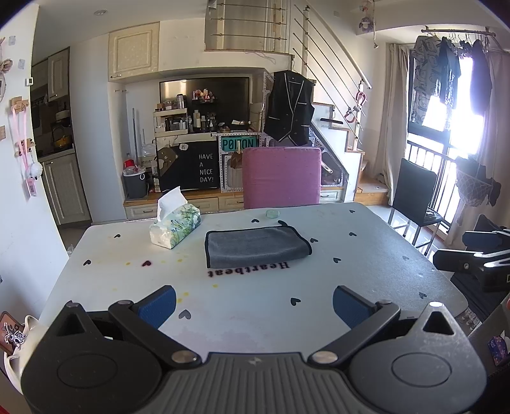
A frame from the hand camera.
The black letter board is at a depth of 218.8 centimeters.
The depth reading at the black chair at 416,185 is 155.2 centimeters.
